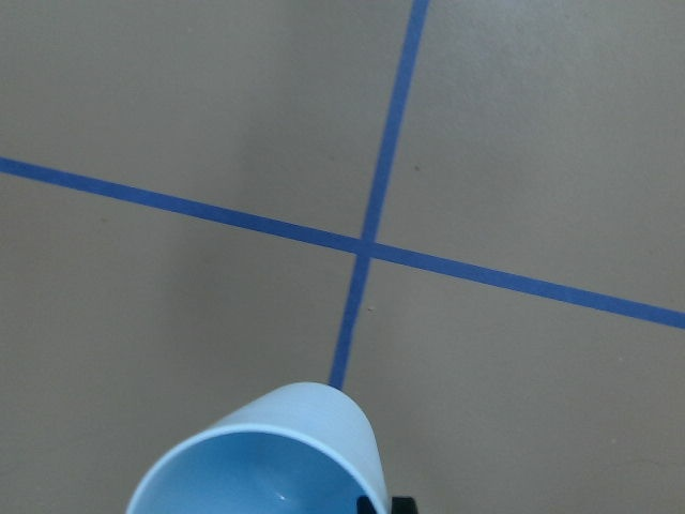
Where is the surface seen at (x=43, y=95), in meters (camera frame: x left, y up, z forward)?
(0.201, 0.108, 0.333)

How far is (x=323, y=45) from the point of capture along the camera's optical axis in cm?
31.9

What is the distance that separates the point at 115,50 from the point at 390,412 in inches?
11.88

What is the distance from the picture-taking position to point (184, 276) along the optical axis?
333 mm

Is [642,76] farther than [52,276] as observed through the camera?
No

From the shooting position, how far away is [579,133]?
31.1 centimetres

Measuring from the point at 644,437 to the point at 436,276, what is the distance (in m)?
0.170

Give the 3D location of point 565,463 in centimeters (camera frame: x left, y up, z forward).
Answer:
(-14.7, -13.5, 32.3)

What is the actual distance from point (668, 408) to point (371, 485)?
10.24 inches

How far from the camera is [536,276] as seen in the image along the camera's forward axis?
31.8 cm

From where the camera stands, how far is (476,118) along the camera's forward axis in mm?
315

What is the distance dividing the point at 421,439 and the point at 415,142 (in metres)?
0.195

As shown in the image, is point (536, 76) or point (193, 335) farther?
point (193, 335)

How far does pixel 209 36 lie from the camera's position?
12.74 inches

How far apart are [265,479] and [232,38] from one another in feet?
0.869

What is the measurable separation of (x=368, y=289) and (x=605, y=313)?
15.2cm

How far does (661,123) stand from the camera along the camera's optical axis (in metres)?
0.307

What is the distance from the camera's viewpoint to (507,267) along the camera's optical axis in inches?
12.57

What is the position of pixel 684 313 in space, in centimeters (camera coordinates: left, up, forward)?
(-21.8, -3.6, 31.3)

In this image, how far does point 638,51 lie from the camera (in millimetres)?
306

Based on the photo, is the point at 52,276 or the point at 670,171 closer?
the point at 670,171
